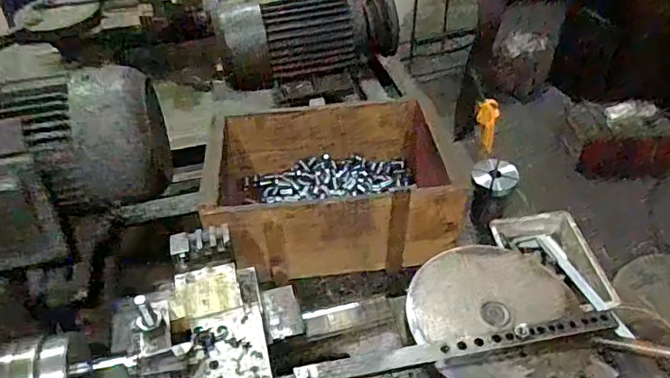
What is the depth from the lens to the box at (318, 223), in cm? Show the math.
Opposite edges: (200, 211), (466, 187)
Real size across the view ≈ 42.2 cm
Size in the image = sqrt((466 - 200)^2 + (211 - 187)^2) = 267 px
Focal length ≈ 510 px
Depth = focal length * real size / size in the image = 510 * 42.2 / 267 = 80.6 cm
